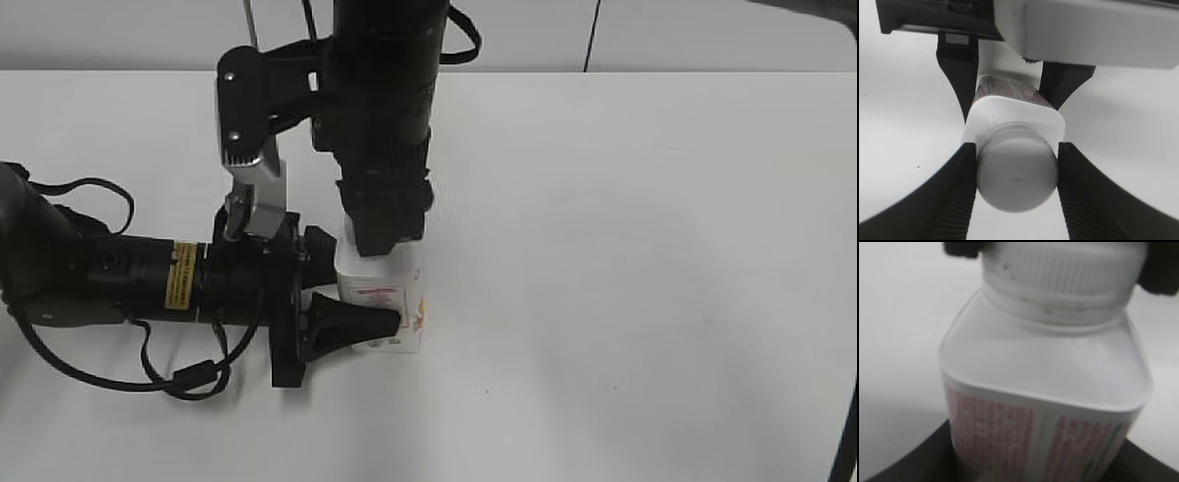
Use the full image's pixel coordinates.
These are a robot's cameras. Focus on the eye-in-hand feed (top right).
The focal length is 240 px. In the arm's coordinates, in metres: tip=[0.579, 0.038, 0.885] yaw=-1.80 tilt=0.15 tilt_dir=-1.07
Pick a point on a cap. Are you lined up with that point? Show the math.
Cap: pixel (1016, 172)
Where the gripper would land: (1017, 162)
Error right in the image ≈ -0.002 m
Error up in the image ≈ 0.003 m
Image right, in the arm's axes = (cos(yaw), sin(yaw)) = (cos(-1.80), sin(-1.80)) = (-0.227, -0.974)
Image up, in the arm's axes = (-sin(yaw), cos(yaw)) = (0.974, -0.227)
Move = error right × image right + error up × image up = -0.002 × (-0.227, -0.974) + 0.003 × (0.974, -0.227) = (0.003, 0.001) m
Target = tip + move = (0.579, 0.038) + (0.003, 0.001) = (0.582, 0.039) m
Length of the move = √(0.003² + 0.001²) = 0.003 m
Lined up (within 0.02 m)? 0.003 < 0.02, so yes
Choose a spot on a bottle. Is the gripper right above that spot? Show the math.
Bottle: pixel (1004, 107)
Where the gripper would land: (1017, 162)
Error right in the image ≈ -0.004 m
Error up in the image ≈ 0.024 m
Image right, in the arm's axes = (cos(yaw), sin(yaw)) = (cos(-1.80), sin(-1.80)) = (-0.227, -0.974)
Image up, in the arm's axes = (-sin(yaw), cos(yaw)) = (0.974, -0.227)
Move = error right × image right + error up × image up = -0.004 × (-0.227, -0.974) + 0.024 × (0.974, -0.227) = (0.024, -0.002) m
Target = tip + move = (0.579, 0.038) + (0.024, -0.002) = (0.603, 0.036) m
Length of the move = √(0.024² + (-0.002)²) = 0.024 m
Lined up (within 0.02 m)? 0.024 ≥ 0.02, so no
